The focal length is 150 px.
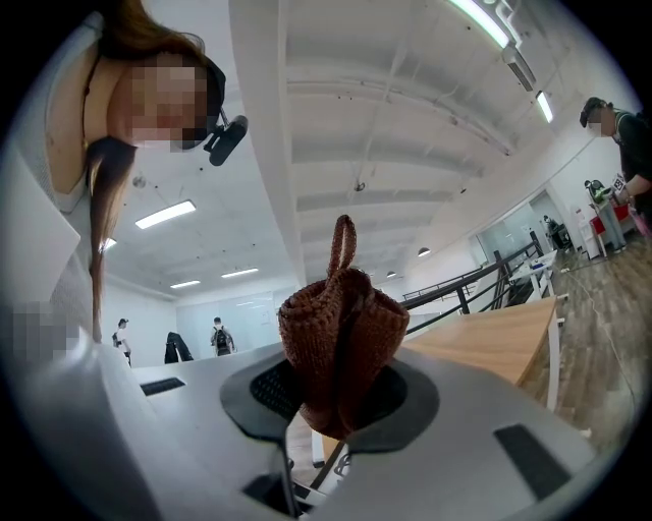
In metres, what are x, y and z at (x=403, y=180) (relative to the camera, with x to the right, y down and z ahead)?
(2.041, -2.274, 3.708)

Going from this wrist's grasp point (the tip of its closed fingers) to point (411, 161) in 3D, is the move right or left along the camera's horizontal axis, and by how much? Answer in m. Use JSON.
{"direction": "right", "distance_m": 1.862}

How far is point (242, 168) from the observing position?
2.43 metres

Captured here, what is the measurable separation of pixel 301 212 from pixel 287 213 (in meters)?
2.54

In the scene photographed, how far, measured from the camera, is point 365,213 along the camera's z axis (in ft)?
15.69

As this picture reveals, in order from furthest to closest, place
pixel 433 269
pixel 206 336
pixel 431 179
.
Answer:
pixel 433 269 → pixel 206 336 → pixel 431 179

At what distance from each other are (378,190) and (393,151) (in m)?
1.36

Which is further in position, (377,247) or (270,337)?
(377,247)

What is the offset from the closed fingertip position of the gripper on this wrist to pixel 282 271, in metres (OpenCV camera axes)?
(-2.186, 0.326, 6.931)

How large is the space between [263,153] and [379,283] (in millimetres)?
10326

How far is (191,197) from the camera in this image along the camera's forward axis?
2.50 metres

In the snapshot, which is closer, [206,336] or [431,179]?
[431,179]

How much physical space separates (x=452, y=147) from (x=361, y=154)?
94.38 inches

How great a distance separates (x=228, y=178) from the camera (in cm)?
250.8

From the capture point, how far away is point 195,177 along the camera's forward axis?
2.15 metres

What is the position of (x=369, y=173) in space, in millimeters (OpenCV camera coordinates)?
(890, -2016, 3122)

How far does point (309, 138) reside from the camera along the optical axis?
216.4 centimetres

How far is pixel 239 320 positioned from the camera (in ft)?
19.51

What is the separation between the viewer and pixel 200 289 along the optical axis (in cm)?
603.6

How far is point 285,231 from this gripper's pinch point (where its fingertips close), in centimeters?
204.3

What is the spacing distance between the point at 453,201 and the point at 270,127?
6840 mm

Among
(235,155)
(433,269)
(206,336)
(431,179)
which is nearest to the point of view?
(235,155)

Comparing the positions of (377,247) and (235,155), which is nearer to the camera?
(235,155)

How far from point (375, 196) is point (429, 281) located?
20.015 feet

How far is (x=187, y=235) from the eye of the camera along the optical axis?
3.44m

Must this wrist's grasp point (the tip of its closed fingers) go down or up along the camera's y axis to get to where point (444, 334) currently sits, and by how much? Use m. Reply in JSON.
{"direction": "down", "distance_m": 0.432}

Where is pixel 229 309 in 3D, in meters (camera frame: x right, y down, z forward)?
(-4.425, 2.075, 5.998)
